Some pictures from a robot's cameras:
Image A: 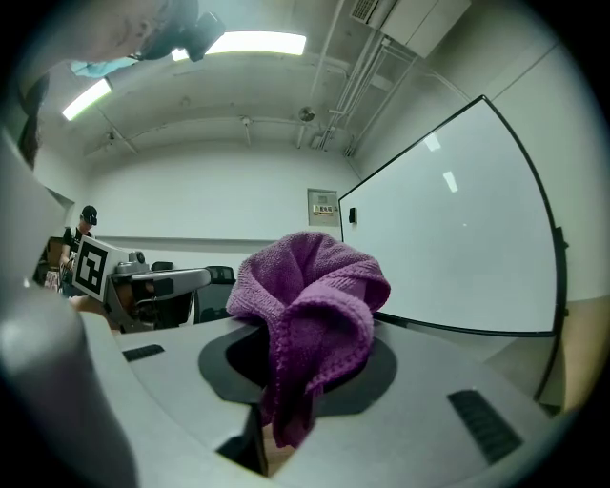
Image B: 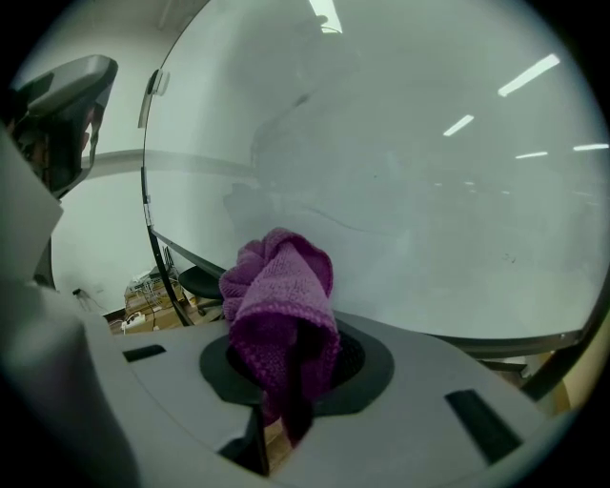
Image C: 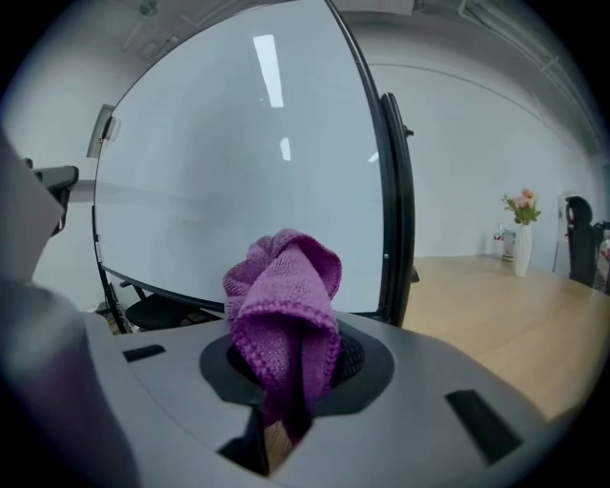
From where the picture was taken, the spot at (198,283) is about 0.23 meters away.
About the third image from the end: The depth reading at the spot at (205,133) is 1.75 meters.
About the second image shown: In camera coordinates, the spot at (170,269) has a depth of 1.04 meters.
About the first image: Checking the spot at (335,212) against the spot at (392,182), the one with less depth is the spot at (392,182).
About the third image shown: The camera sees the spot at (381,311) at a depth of 0.18 meters.
